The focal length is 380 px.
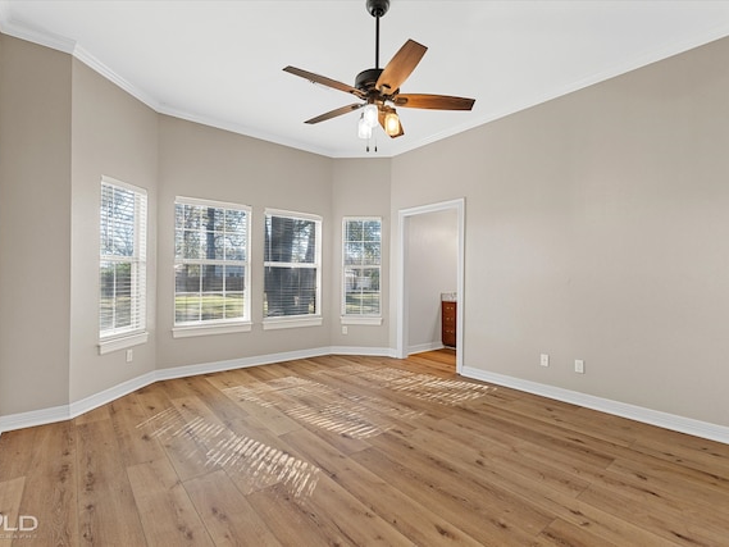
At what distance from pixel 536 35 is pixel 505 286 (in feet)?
8.08

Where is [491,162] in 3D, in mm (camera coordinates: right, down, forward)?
(1508, -1326, 4511)

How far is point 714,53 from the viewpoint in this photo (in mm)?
2977

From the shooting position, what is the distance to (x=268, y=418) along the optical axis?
10.8 ft

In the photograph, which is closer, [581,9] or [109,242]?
[581,9]

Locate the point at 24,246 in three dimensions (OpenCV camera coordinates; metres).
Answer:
(-2.72, -0.21, 2.99)

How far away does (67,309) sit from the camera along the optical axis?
125 inches

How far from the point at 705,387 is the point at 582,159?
222cm

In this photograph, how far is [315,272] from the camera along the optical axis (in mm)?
5812

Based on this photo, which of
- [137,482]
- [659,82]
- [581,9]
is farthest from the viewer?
[659,82]

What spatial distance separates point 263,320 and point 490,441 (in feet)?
11.0

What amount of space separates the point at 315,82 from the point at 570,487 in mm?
2898

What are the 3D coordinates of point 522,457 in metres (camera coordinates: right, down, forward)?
(1.10, 1.29, 2.64)

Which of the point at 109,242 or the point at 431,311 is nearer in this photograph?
the point at 109,242

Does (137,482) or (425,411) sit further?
(425,411)

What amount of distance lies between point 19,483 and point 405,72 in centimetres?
336

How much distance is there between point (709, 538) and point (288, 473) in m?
2.23

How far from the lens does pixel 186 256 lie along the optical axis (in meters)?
4.58

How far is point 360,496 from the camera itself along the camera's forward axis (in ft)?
7.09

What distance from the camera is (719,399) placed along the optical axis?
2.94 metres

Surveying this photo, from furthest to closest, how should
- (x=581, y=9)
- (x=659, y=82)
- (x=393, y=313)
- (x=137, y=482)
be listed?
(x=393, y=313) → (x=659, y=82) → (x=581, y=9) → (x=137, y=482)

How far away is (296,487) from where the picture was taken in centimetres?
224

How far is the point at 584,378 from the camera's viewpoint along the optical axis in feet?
12.1
